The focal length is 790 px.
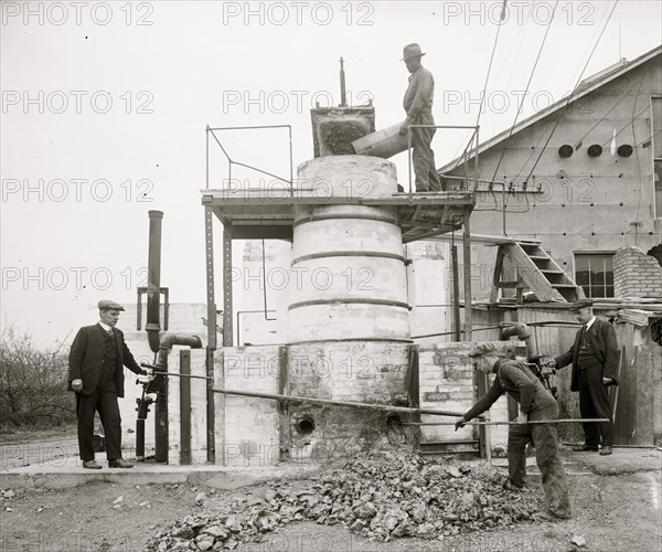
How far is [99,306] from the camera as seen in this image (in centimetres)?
1067

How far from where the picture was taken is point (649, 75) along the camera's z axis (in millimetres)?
20000

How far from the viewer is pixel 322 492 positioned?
9008 mm

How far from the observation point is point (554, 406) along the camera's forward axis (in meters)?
8.51

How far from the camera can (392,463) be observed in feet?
31.5

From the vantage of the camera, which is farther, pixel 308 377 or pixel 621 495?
pixel 308 377

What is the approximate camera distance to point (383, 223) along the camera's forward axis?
11391mm

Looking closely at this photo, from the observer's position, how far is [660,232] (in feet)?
63.8

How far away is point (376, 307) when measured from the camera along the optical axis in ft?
36.5

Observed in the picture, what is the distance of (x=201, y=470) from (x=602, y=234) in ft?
42.3

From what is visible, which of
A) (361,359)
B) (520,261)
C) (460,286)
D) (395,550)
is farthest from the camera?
(460,286)

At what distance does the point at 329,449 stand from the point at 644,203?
1251 cm

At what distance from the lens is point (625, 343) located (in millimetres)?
11836

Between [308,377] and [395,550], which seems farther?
[308,377]

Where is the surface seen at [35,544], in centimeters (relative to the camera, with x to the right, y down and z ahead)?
(-324, 295, 868)

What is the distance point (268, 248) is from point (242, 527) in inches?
583

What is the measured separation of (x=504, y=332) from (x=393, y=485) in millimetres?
3383

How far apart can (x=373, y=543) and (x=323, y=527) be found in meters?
0.63

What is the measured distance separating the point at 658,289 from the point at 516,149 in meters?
5.18

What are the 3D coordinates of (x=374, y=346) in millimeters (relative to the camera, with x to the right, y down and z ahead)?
(598, 961, 10844)

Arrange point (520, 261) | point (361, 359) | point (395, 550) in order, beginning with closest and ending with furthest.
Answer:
point (395, 550)
point (361, 359)
point (520, 261)

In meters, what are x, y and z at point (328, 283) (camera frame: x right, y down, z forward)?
(-0.04, 0.10, 11.07)
